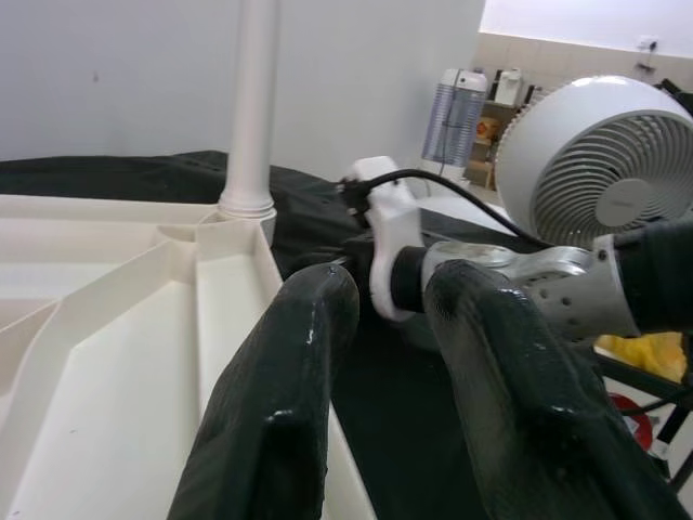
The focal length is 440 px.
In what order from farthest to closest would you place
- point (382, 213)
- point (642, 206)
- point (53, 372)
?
point (642, 206) → point (382, 213) → point (53, 372)

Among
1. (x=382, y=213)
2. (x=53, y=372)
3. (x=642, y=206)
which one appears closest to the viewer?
(x=53, y=372)

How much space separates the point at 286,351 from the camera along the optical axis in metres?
0.064

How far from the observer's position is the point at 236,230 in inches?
14.38

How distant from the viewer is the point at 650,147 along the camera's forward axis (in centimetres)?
44.4

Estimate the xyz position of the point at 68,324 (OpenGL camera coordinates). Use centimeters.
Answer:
(-15.6, -3.7, -24.6)

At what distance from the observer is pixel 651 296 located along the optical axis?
0.779 feet

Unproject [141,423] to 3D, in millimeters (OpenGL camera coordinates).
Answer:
(-96, -76, -204)

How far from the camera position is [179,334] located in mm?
269

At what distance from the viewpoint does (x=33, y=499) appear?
16.7 cm

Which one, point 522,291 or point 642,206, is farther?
point 642,206

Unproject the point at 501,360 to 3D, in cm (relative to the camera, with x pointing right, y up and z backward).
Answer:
(2.2, -1.5, -6.3)

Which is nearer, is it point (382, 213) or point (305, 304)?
point (305, 304)

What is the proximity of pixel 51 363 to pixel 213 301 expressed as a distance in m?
0.094

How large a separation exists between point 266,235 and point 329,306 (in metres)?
0.338

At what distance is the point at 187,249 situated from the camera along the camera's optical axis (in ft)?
1.111

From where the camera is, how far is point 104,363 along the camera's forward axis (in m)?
0.238

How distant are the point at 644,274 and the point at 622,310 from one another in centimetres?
2.3

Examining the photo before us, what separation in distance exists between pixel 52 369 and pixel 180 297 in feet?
0.320

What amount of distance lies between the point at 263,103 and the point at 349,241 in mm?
158

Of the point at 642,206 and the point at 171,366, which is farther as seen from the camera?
the point at 642,206

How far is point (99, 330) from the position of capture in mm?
263

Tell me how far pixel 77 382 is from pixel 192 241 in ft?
0.498
